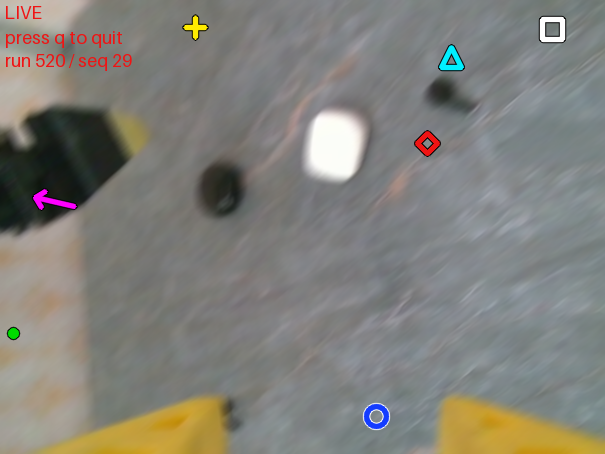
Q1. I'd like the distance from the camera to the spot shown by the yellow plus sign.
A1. Maybe 47.6 centimeters.

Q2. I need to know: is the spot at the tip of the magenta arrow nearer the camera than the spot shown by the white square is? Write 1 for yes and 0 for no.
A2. 0

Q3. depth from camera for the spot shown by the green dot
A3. 69.2 centimeters from the camera.

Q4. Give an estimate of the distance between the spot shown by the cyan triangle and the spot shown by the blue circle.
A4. Around 23.9 centimeters, point to point.

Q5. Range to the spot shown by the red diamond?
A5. Somewhere near 28.9 centimeters.

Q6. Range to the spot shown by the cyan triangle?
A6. 27.8 centimeters.

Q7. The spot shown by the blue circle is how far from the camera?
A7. That's 31.3 centimeters.

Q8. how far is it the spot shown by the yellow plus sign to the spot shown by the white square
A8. That's roughly 34.9 centimeters.

